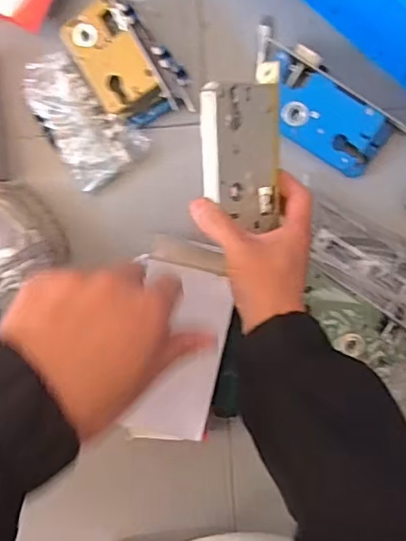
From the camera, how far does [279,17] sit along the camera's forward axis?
20.45 inches

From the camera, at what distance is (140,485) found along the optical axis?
2.480ft

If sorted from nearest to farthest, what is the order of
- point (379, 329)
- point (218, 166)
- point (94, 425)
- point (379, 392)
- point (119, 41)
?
point (94, 425) < point (379, 392) < point (218, 166) < point (119, 41) < point (379, 329)

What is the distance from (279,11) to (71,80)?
214mm

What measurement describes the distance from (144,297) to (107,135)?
12.93 inches

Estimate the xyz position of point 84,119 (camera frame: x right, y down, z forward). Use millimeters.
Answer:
(-119, -151, 545)

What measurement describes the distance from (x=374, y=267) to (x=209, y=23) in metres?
0.293

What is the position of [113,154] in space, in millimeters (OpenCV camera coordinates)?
(-90, -116, 547)

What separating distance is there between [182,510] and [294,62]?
22.70 inches

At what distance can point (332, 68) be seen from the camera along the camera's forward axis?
52.8 cm

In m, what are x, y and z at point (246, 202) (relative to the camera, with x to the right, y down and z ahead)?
(0.032, -0.050, 0.393)

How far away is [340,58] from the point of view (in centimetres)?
52.3

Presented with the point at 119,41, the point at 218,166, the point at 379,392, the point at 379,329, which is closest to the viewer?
the point at 379,392

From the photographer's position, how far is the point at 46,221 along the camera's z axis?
0.567 meters

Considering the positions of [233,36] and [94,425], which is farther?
[233,36]

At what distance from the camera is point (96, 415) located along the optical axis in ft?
0.742

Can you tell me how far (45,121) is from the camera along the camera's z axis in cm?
54.6

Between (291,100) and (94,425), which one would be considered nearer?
(94,425)

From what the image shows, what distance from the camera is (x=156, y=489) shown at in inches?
29.68

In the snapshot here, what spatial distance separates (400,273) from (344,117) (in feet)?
0.536

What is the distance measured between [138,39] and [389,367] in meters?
0.383

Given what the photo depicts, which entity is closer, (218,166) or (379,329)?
(218,166)

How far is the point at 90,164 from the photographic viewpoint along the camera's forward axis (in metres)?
0.547
